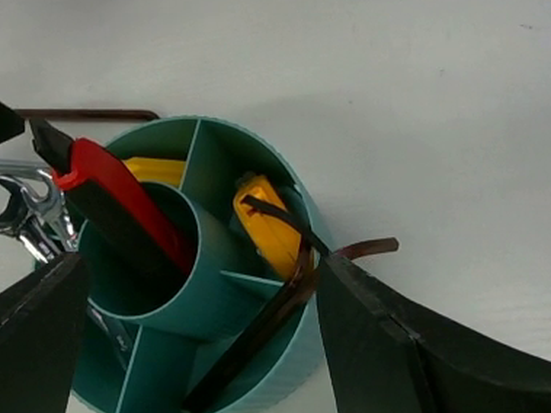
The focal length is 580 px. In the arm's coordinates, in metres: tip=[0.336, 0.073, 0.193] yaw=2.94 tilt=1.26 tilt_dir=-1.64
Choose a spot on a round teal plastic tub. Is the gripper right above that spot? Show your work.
Round teal plastic tub: pixel (182, 333)
Going straight down, the gripper lands at: (296, 320)
Gap right in the image ≈ -0.061 m
Gap up in the image ≈ 0.001 m
Image right, in the arm's axes = (cos(yaw), sin(yaw)) = (cos(2.94), sin(2.94)) = (-0.980, 0.200)
Image up, in the arm's axes = (-sin(yaw), cos(yaw)) = (-0.200, -0.980)
Move = gap right × image right + gap up × image up = -0.061 × (-0.980, 0.200) + 0.001 × (-0.200, -0.980) = (0.060, -0.013) m
Target = tip + move = (0.336, 0.073) + (0.060, -0.013) = (0.396, 0.060) m
Length of the move = √(0.060² + (-0.013)²) = 0.061 m
Lined up (within 0.02 m)? 0.061 ≥ 0.02, so no
